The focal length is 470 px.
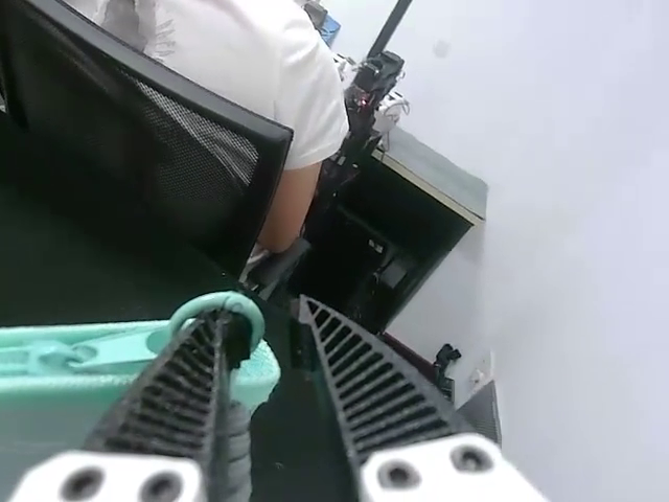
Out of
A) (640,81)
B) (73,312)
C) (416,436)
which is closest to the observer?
(416,436)

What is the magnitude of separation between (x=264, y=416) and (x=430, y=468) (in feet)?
1.220

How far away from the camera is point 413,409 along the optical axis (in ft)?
0.306

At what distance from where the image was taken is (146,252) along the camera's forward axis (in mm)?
525

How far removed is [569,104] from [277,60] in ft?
3.694

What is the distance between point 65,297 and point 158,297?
84mm

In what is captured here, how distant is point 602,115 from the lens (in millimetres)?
1313

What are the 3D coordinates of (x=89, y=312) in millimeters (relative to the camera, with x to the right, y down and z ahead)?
(-212, 60, 423)

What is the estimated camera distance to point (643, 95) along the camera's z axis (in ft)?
4.108

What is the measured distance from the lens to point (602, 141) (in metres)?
1.332

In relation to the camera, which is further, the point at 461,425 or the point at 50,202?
the point at 50,202

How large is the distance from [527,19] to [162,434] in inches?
59.69

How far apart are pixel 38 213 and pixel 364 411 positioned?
1.663 feet

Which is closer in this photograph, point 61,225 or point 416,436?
point 416,436

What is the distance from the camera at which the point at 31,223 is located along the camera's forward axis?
476mm

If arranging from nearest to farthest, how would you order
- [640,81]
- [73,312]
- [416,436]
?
[416,436], [73,312], [640,81]

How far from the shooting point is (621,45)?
4.067 feet

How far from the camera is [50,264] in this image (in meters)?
0.444

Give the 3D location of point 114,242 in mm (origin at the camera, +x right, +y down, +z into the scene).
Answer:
(-230, -3, 514)

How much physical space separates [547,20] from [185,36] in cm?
116.0

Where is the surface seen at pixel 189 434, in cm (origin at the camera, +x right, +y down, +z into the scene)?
(-2.5, 3.4, 8.7)

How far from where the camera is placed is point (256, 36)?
0.499 meters

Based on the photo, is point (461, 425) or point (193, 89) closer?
point (461, 425)
